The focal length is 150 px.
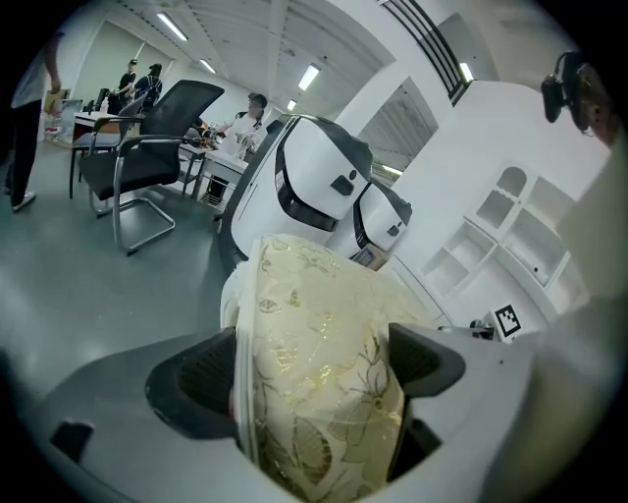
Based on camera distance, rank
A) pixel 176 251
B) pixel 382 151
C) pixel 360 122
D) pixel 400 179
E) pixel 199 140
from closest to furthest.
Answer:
pixel 176 251, pixel 199 140, pixel 360 122, pixel 400 179, pixel 382 151

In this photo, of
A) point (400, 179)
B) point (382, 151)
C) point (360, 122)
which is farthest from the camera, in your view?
point (382, 151)

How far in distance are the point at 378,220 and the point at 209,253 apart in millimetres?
1254

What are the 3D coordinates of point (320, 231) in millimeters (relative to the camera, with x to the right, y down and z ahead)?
(42, -136, 885)

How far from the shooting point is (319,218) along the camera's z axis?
80.9cm

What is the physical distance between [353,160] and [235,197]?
777 mm

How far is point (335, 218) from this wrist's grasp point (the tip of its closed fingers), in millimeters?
835

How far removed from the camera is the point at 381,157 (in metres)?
3.969

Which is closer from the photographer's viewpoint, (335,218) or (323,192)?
(323,192)

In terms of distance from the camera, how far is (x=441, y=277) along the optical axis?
3.152 ft

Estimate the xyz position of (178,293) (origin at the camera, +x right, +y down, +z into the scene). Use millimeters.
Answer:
(-732, 214, 623)

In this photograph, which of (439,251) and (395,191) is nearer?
(439,251)

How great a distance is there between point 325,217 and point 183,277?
91.2cm

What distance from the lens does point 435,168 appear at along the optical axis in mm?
1207

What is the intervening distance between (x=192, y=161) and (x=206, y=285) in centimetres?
121.2

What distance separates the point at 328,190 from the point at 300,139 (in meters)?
0.278

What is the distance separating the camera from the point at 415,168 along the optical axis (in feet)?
4.676

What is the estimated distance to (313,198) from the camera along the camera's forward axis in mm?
699

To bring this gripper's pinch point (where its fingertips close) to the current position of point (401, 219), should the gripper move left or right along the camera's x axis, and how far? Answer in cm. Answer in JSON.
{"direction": "right", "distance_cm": 70.4}

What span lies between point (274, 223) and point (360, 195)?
2.503ft

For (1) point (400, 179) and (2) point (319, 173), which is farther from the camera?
(1) point (400, 179)

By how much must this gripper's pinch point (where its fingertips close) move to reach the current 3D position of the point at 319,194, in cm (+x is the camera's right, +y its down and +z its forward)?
(2.2, -34.8, 58.8)

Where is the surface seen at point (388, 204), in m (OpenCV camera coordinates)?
(0.546, -0.359, 0.988)

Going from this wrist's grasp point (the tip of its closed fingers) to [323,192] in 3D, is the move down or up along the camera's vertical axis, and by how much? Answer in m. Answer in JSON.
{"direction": "up", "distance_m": 0.362}

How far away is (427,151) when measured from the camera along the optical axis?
132.4cm

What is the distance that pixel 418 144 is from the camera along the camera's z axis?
2234mm

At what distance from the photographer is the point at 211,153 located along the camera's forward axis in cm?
105.4
